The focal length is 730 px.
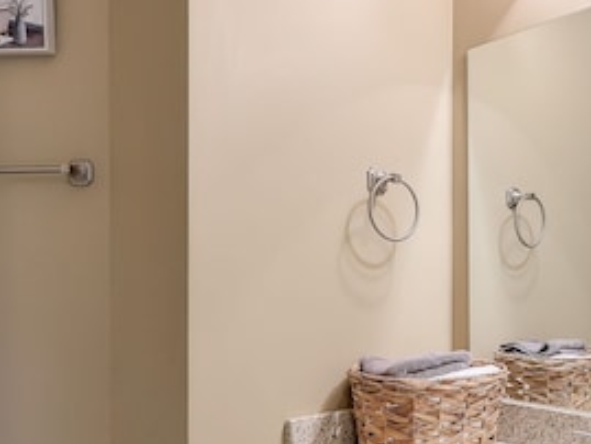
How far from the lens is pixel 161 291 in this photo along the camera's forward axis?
161 centimetres

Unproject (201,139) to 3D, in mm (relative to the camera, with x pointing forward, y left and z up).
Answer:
(1511, 182, 161)

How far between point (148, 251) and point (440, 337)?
744 millimetres

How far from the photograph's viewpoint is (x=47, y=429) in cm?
197

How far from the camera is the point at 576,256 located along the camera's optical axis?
1.60m

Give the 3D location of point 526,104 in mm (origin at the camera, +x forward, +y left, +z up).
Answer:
(1748, -567, 286)

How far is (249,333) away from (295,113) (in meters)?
0.49

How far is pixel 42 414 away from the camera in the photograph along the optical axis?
1976 mm

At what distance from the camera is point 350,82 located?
1.71 meters

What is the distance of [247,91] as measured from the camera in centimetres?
157

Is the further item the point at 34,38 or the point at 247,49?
the point at 34,38

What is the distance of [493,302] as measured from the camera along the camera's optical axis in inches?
69.9

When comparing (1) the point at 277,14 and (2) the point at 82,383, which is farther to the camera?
(2) the point at 82,383

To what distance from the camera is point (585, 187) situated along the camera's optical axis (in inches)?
62.7

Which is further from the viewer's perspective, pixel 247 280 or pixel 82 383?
pixel 82 383

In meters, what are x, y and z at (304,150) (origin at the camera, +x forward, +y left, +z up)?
(1.63, -0.03, 0.15)

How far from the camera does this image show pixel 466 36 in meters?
1.88

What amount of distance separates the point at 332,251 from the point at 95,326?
28.2 inches

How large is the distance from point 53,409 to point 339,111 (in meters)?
1.08

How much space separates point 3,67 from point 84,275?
59 centimetres

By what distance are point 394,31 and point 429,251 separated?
1.80 feet
